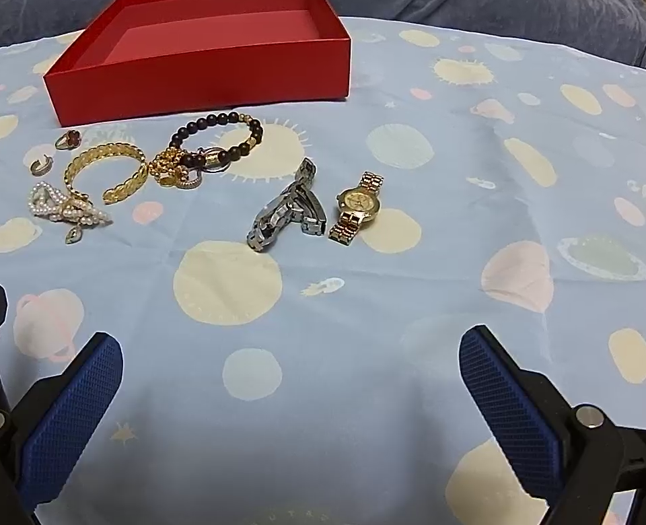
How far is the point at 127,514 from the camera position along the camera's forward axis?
12.4 cm

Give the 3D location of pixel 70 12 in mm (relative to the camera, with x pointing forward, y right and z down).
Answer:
(727, -606, -590)

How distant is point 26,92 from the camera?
318 millimetres

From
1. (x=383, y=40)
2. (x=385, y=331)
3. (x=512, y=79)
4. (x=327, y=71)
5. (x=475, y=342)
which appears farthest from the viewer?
(x=383, y=40)

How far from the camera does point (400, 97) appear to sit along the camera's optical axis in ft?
1.04

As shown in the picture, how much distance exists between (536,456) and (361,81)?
32.4 cm

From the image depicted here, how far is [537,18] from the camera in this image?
762mm

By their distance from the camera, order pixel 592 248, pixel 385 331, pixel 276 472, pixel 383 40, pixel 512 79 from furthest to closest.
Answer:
pixel 383 40 > pixel 512 79 > pixel 592 248 > pixel 385 331 > pixel 276 472

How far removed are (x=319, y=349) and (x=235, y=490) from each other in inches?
2.76

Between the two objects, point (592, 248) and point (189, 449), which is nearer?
point (189, 449)

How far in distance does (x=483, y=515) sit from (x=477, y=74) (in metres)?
0.37

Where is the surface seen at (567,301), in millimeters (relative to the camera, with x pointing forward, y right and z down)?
(197, 133, 25)

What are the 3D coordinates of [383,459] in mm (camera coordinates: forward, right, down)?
(148, 25, 77)

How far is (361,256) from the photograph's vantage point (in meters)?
0.21

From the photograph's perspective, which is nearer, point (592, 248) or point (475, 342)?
point (475, 342)

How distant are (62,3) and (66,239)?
3.031 feet

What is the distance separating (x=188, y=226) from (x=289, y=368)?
100 mm

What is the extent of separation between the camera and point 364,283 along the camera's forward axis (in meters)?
0.20

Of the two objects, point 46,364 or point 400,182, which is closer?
point 46,364

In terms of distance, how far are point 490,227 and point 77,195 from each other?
249mm

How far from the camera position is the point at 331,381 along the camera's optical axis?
0.17m

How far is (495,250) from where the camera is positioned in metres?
0.21

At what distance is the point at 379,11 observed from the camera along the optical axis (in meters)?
0.77
